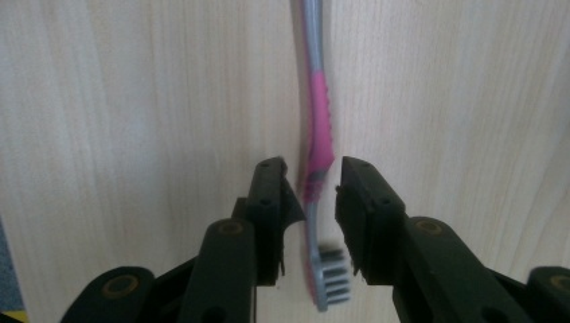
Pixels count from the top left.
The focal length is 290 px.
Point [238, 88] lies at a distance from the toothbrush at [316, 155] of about 4.2 cm.
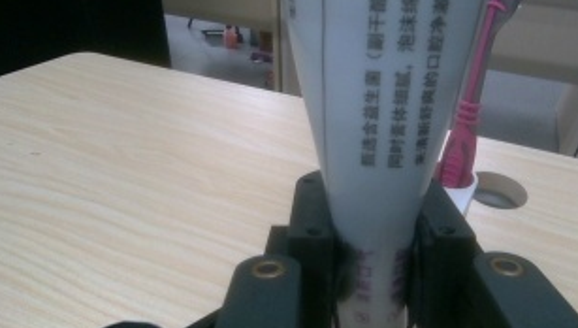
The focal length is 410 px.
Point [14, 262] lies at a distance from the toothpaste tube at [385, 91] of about 27.8 cm.
